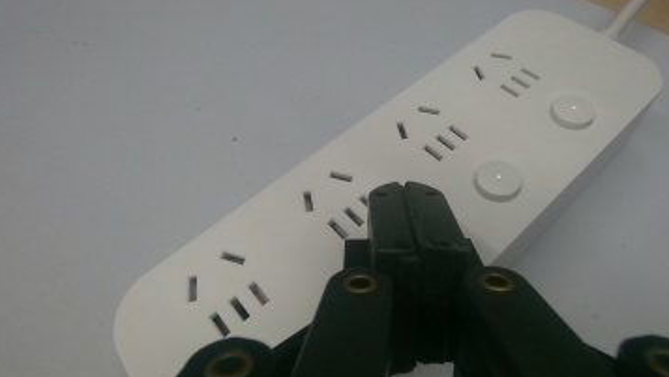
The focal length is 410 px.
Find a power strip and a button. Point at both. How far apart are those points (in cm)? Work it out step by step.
Power strip: pixel (503, 130), depth ~ 14.1 cm
Button: pixel (497, 177), depth ~ 12.9 cm
Offset in the image plane ~ 1.8 cm
Depth offset = 14.1 - 12.9 = 1.2 cm
Total distance = sqrt(offset in the image plane**2 + depth offset**2) = sqrt(1.8**2 + 1.2**2) = 2.2 cm
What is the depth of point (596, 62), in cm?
15.8
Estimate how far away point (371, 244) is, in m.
0.08
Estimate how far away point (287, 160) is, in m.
0.18
